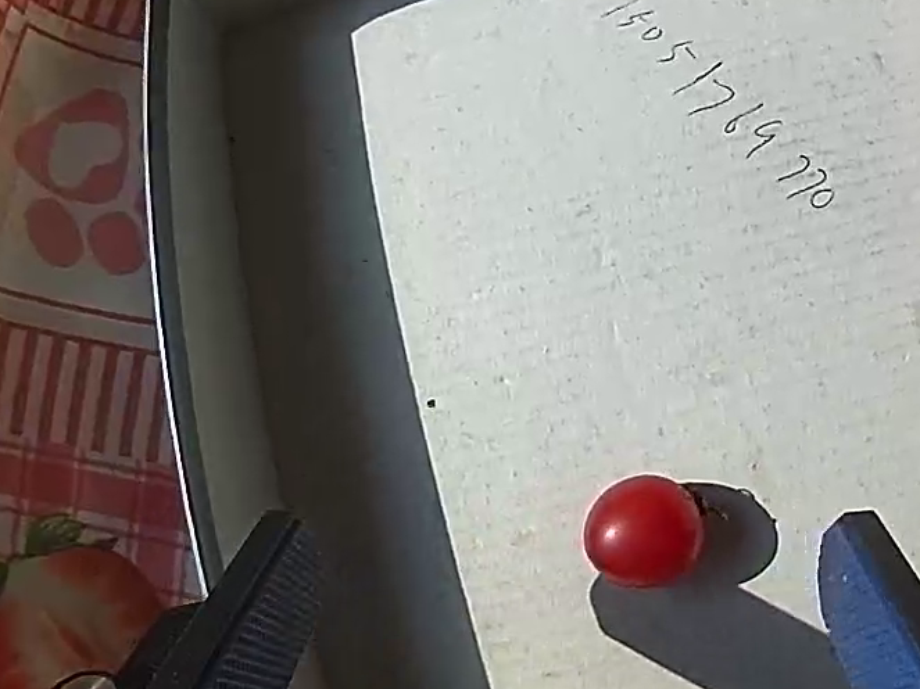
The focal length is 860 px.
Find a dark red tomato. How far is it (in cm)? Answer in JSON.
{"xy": [641, 531], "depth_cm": 14.1}
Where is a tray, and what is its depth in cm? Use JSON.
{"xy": [494, 244], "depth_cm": 17.1}
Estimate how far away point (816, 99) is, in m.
0.174
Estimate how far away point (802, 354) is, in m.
0.161
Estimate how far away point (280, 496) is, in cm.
16.1
